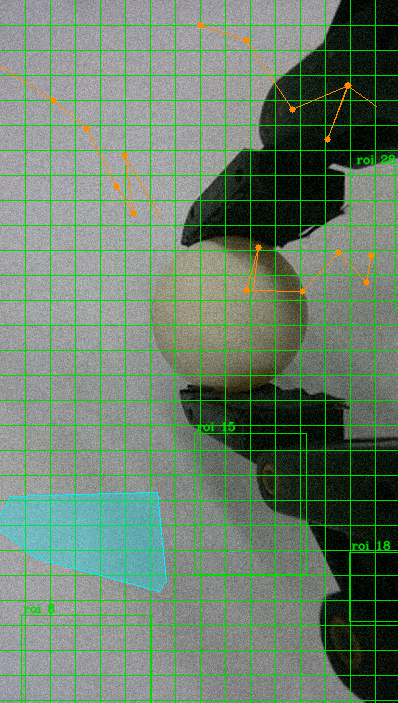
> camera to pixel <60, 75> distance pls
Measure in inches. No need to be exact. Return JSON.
{"result_in": 7}
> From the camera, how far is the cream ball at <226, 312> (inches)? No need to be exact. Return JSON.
{"result_in": 3}
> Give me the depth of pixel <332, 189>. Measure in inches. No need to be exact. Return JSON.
{"result_in": 3}
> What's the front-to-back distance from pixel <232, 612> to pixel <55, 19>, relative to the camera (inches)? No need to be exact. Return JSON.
{"result_in": 2}
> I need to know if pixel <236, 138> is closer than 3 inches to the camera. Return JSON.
{"result": false}
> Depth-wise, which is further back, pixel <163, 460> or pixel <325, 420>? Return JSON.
{"result": "pixel <163, 460>"}
